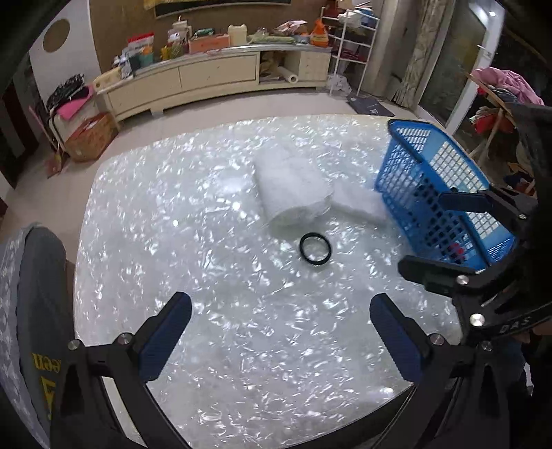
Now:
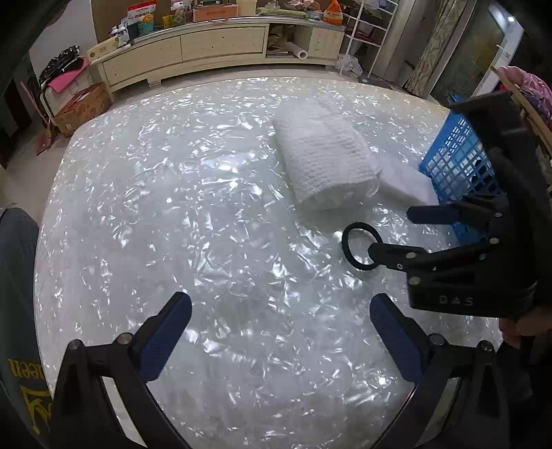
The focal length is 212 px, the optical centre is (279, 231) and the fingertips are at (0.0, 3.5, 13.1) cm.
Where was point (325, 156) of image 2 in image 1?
[286, 188]
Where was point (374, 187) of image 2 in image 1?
[325, 207]
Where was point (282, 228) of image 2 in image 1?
[259, 239]
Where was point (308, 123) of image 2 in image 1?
[275, 164]
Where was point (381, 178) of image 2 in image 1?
[332, 199]
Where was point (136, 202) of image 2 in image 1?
[160, 225]
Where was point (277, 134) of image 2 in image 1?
[256, 173]
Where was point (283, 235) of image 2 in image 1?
[259, 243]
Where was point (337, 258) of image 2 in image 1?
[297, 257]
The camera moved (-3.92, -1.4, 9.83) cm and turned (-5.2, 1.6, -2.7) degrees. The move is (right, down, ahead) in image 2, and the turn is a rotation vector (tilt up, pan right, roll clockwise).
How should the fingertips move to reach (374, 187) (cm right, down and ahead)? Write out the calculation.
In image 1: (325, 207)
Lens distortion: too large to triangulate
Depth ≈ 20.3 cm
Right of the camera ≈ 9.9 cm
Down from the camera ≈ -4.6 cm
From the fingertips = (right, down, depth) − fingertips = (9.9, -4.6, 20.3) − (0.0, 3.5, 13.1) = (9.9, -8.1, 7.2) cm
Between the fingers? no
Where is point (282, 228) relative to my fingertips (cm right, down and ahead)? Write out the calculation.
In image 1: (259, 239)
Lens distortion: small
With the camera's turn undone = (259, 239) rotated by (5.2, -1.6, 2.7) degrees = (253, 219)
Parallax in x = 253 − 282 = -29 px
Pixels from centre = 253 − 279 = -26 px
Depth = (focal length × move right − pixels from centre × move ahead) ÷ parallax = (212 × (-3.92) − (-26) × 9.83) ÷ (-29) = (-831.04 − (-255.58)) ÷ (-29) = -575.46 ÷ (-29) = 19.8 cm
Right of the camera = (x − centre x) × depth ÷ focal length = (282 − 279) × 19.8 ÷ 212 = 0.3 cm
Down from the camera = (y − centre y) × depth ÷ focal length = (228 − 231) × 19.8 ÷ 212 = -0.3 cm
From the fingertips = (right, down, depth) − fingertips = (0.3, -0.3, 19.8) − (0.0, 3.5, 13.1) = (0.3, -3.8, 6.7) cm
Between the fingers? no
